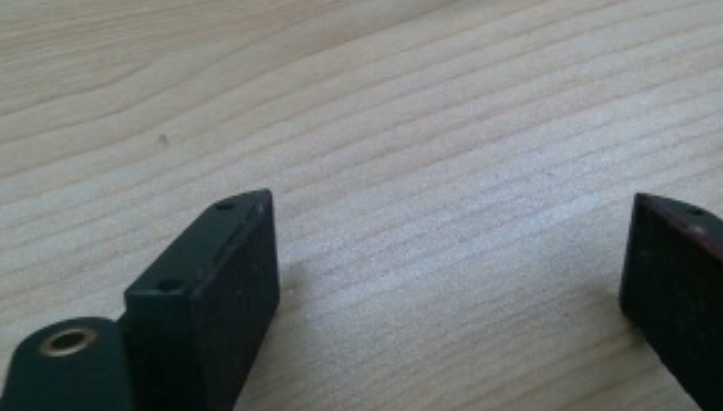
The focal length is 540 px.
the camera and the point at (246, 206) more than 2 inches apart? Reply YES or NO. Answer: YES
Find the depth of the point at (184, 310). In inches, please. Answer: approximately 2.9 inches
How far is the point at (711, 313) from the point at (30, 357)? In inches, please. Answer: approximately 3.8 inches
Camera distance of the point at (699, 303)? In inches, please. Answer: approximately 3.3 inches
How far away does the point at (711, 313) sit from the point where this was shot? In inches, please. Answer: approximately 3.2 inches
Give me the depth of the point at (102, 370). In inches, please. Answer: approximately 2.6 inches
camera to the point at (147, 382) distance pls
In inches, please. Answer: approximately 3.0 inches
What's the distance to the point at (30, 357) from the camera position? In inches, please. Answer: approximately 2.7 inches
